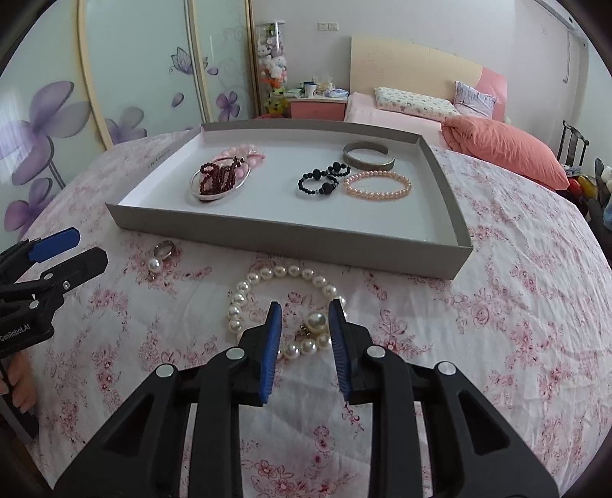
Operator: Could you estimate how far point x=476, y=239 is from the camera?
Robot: 176 mm
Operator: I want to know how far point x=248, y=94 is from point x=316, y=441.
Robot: 2299 mm
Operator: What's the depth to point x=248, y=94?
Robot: 1764 mm
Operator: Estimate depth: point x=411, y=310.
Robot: 136 mm
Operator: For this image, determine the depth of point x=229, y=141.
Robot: 309 mm
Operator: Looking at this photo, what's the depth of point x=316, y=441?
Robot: 88 mm
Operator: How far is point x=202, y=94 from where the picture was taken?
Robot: 1189 mm
